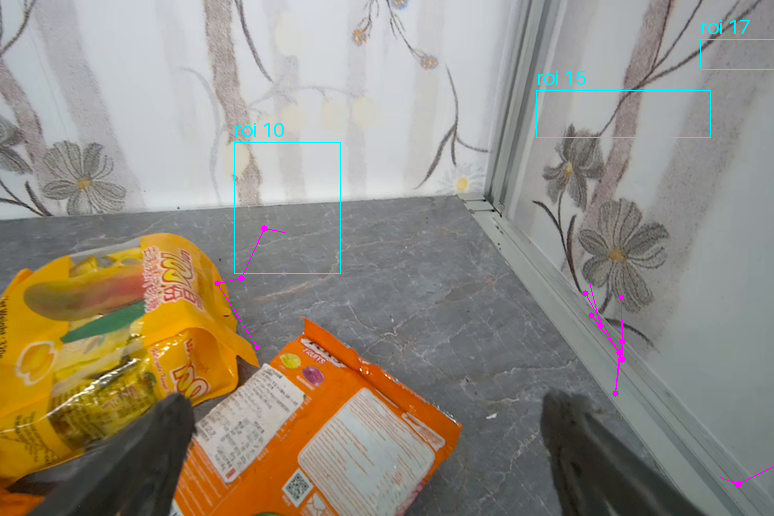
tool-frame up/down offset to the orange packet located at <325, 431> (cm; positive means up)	-11.2
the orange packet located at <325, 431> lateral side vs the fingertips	left
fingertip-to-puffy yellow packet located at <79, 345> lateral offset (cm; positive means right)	-17.6
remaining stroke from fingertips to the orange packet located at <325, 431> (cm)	6.9
